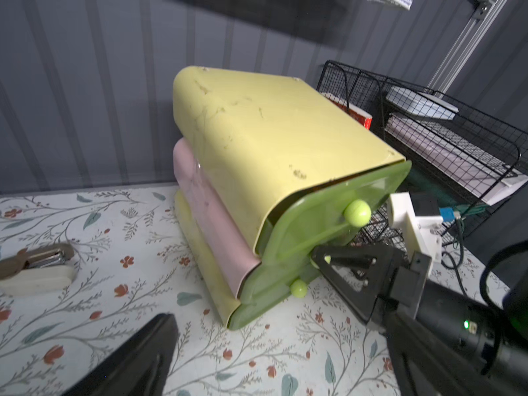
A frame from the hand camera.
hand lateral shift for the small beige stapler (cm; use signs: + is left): 27.3
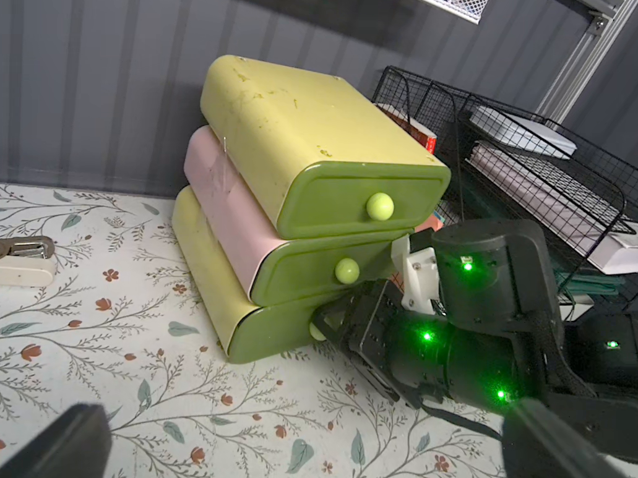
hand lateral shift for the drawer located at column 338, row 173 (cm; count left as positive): -3.1
